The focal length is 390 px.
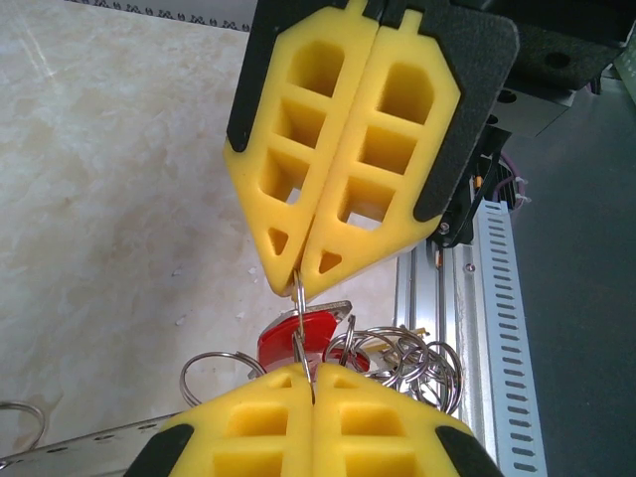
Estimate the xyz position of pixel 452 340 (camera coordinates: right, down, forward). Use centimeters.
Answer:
(13.3, 9.3, 36.6)

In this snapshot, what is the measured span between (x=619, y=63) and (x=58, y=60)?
856 mm

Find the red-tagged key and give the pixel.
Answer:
[319,330]

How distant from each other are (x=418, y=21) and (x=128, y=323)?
352 mm

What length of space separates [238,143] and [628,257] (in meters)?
0.512

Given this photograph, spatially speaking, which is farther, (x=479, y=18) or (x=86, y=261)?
(x=86, y=261)

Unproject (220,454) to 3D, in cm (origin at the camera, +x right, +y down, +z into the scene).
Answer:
(-1.4, 3.3, 6.0)

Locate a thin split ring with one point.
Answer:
(299, 298)

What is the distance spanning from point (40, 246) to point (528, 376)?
19.00 inches

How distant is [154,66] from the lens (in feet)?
1.828

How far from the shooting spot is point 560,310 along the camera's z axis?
392mm

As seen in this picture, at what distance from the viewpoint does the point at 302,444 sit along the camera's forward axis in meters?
0.060

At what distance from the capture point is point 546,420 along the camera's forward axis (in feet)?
1.092

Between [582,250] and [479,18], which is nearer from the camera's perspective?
[479,18]

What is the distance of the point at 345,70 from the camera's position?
78 mm

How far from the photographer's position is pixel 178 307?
0.362 meters

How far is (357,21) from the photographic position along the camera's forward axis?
76 millimetres

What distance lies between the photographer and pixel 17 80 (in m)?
0.515

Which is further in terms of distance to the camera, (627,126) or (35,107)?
(627,126)
